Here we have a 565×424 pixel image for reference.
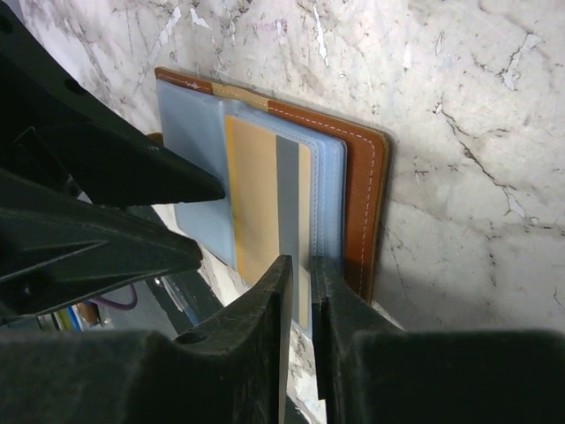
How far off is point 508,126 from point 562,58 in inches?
0.70

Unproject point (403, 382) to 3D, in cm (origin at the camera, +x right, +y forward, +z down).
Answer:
(1.0, 3.0, 1.4)

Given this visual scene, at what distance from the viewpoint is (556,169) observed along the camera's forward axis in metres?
0.080

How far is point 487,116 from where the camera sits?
89mm

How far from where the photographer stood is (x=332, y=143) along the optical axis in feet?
0.410

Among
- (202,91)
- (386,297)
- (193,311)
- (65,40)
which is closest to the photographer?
(386,297)

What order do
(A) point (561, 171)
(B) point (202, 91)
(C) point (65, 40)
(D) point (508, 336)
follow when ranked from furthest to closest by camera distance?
1. (C) point (65, 40)
2. (B) point (202, 91)
3. (A) point (561, 171)
4. (D) point (508, 336)

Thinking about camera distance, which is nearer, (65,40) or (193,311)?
(193,311)

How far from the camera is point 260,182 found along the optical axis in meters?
0.163

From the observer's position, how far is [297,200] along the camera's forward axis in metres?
0.146

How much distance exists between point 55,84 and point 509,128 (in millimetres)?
176

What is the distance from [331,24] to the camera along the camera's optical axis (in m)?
0.121

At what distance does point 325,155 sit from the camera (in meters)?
0.128

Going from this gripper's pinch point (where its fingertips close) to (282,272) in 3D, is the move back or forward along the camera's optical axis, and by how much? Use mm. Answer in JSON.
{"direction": "back", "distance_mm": 29}

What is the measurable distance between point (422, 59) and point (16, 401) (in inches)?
4.14

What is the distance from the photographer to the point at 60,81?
0.573 feet

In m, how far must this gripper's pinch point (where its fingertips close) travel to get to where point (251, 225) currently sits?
0.041

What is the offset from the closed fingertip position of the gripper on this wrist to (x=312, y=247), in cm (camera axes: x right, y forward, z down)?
(0.3, 0.1, -0.5)

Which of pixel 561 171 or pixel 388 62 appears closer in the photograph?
pixel 561 171

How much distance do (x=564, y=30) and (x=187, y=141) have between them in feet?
0.556

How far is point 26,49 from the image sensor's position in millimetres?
169

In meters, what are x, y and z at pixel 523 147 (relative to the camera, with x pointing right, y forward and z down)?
(0.057, 0.085, -0.015)

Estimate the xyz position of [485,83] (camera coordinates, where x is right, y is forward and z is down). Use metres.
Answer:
(0.049, 0.088, -0.031)

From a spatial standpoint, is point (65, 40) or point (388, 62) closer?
point (388, 62)

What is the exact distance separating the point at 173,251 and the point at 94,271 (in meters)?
0.039

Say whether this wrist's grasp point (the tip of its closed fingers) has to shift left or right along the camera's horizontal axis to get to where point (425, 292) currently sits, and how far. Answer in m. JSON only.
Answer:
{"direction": "right", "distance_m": 0.039}

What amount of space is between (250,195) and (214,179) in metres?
0.027
